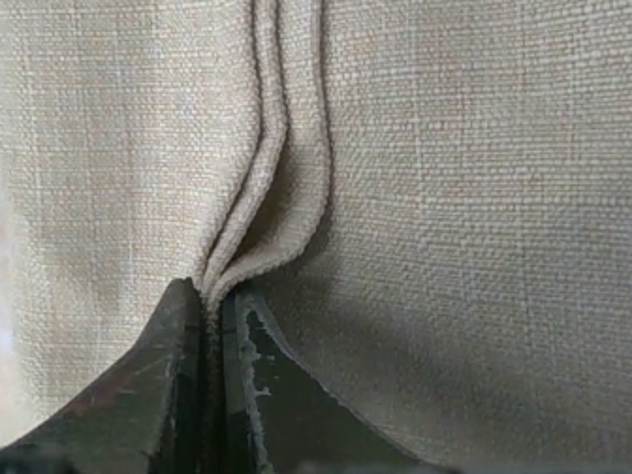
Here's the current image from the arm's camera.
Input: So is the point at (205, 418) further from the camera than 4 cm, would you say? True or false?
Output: true
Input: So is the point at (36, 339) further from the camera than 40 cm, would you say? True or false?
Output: false
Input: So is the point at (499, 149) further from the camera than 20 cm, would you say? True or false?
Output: false
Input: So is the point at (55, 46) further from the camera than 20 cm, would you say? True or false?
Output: false
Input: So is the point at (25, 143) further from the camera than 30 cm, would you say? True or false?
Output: false
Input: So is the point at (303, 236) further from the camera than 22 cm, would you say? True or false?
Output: false
